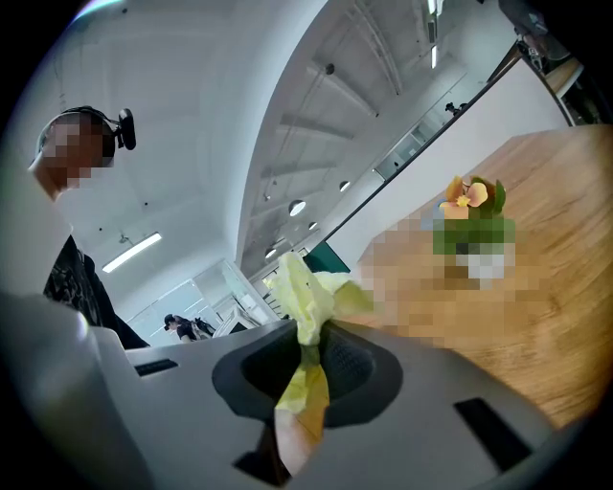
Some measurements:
How far does the camera sit from the surface at (195,312)? Tell me briefly.
About 2.6 meters.
For the log: distance between the surface at (323,249) and the surface at (195,312)? Tell me briefly.
~3.3 meters
How far off is the surface at (323,249) from whoever took this picture? Tell me briefly.
Looks like 1.3 meters.
Out of the surface at (230,147) and the surface at (184,313), which one is the farther away? Tell me briefly.
Looks like the surface at (184,313).
what's the gap in depth from the surface at (216,199) to the surface at (231,244)
Tell me briefly.
Just about 0.6 meters.
How much distance separates the camera from the surface at (292,349)? Tell me briefly.
Roughly 0.1 meters from the viewpoint.
what's the real distance the surface at (230,147) to the surface at (231,244)
Tell me briefly.
approx 2.2 meters
